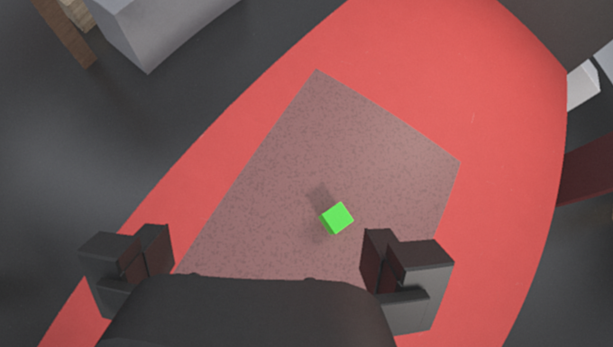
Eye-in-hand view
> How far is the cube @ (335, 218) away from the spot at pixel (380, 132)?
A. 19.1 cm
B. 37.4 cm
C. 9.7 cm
A
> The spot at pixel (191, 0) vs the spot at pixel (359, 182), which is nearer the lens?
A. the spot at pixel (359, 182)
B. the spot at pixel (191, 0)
A
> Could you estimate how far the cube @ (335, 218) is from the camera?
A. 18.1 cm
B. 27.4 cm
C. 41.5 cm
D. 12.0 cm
C
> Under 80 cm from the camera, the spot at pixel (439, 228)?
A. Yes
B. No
A
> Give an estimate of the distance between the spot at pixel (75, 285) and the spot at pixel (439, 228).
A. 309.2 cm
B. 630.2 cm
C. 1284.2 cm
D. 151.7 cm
D
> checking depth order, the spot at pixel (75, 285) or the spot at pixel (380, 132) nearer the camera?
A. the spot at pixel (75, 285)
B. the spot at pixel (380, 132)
B
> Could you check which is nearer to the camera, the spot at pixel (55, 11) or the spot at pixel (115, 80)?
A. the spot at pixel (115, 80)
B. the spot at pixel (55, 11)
B
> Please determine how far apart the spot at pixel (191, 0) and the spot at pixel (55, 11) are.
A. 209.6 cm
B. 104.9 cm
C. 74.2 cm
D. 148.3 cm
C
